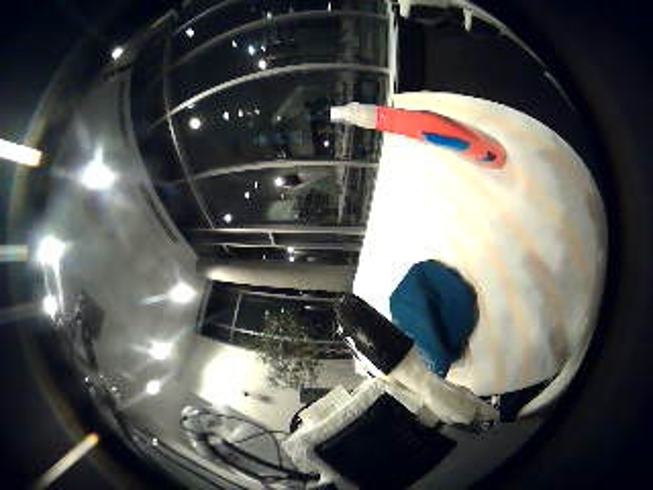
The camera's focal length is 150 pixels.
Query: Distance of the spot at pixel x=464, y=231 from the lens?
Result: 25.1 cm
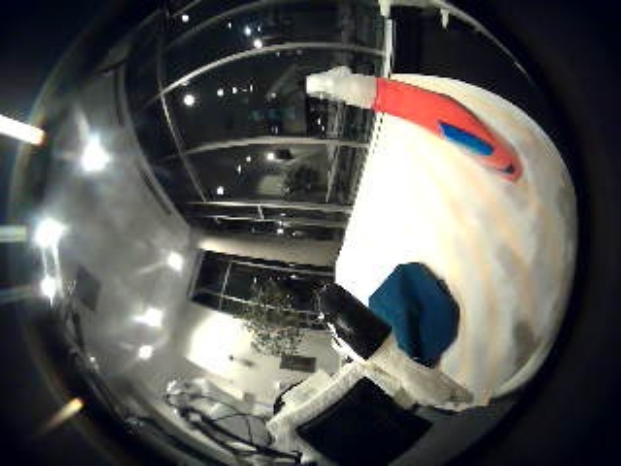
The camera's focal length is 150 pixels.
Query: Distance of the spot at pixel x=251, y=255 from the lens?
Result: 330.1 cm
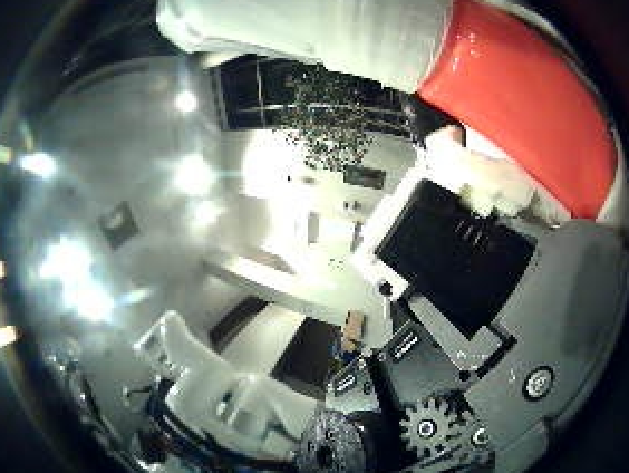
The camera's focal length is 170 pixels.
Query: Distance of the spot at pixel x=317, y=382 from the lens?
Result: 314.2 cm
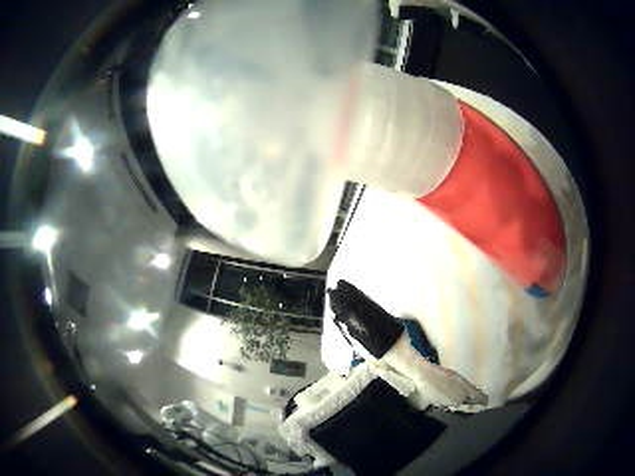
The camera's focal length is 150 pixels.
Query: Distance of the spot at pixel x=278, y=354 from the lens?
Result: 193.1 cm
